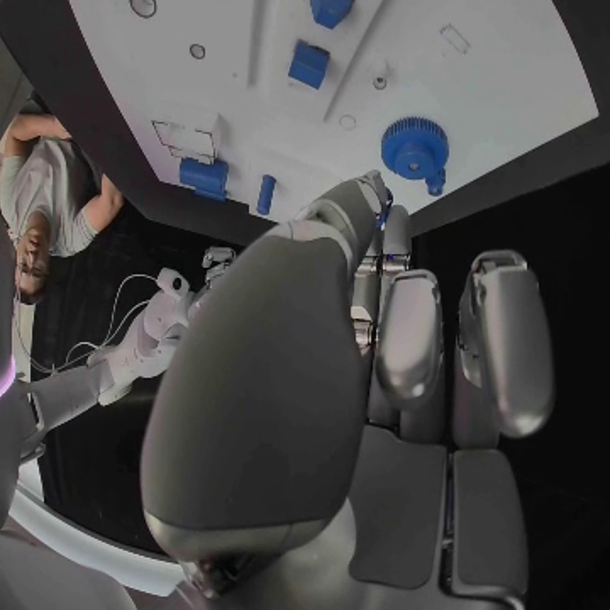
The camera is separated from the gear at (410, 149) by 15.4 centimetres.
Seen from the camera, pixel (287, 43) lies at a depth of 10.7 centimetres.
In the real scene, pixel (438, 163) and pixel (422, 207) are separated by 9.9 centimetres, point to point.
